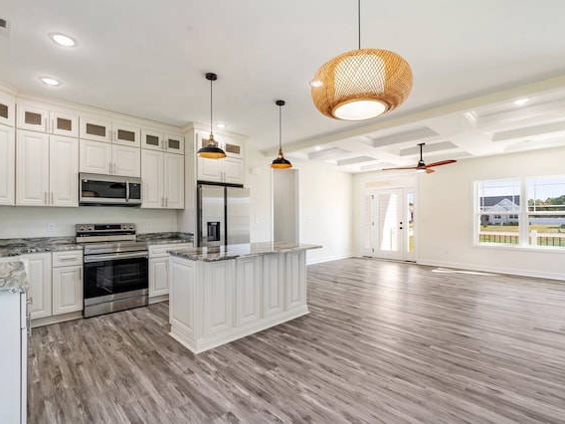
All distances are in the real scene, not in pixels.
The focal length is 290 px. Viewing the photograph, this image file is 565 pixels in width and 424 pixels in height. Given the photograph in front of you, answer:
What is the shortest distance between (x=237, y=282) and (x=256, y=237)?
3131 mm

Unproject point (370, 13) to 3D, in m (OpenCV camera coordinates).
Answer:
(0.65, -1.47, 2.14)

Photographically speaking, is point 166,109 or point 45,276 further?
point 166,109

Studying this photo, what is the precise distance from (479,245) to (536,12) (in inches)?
229

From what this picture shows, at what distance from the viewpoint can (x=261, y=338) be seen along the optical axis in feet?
10.1

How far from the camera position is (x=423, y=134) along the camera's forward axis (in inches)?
195

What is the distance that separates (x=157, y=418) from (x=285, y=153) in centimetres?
532

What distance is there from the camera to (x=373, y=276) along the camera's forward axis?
6140mm

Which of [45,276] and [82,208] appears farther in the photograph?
[82,208]

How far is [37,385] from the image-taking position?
2277mm

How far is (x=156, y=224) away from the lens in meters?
4.98

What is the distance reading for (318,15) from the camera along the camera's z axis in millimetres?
2161

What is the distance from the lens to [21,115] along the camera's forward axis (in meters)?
3.57

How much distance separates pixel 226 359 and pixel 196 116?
337cm

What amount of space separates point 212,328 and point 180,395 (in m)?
0.80

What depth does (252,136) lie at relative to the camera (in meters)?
5.39

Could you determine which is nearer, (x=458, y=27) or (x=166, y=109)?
(x=458, y=27)

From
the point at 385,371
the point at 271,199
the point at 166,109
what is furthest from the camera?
the point at 271,199

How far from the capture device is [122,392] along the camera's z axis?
2.18m

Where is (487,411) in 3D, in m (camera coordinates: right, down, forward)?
(1.38, 1.33, 1.91)

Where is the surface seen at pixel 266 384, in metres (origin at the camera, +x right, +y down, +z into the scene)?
(-0.13, 1.34, 2.26)

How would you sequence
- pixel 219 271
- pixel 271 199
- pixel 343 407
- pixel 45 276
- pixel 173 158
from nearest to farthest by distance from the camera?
pixel 343 407 → pixel 219 271 → pixel 45 276 → pixel 173 158 → pixel 271 199

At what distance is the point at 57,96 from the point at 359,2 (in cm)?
372
